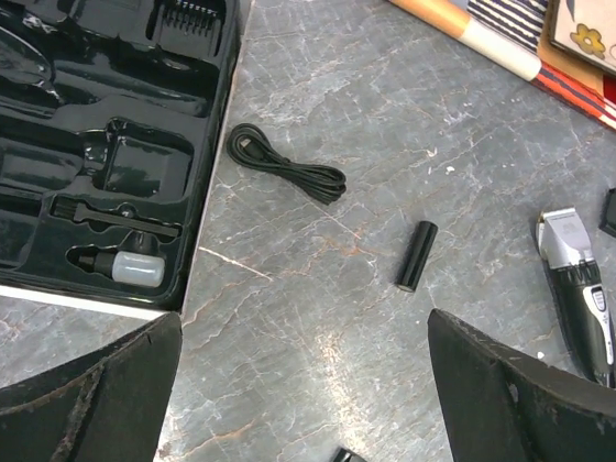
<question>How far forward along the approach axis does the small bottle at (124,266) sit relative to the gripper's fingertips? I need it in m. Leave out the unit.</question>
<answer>0.10</answer>
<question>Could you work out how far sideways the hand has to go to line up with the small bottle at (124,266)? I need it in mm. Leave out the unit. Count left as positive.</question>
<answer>+121</answer>
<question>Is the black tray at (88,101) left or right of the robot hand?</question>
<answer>left</answer>
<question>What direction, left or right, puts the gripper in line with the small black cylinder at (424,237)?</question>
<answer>right</answer>
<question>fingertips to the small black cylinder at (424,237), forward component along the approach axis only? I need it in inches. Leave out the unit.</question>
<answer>7</answer>
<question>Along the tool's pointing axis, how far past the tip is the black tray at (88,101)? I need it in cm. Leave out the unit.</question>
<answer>21</answer>
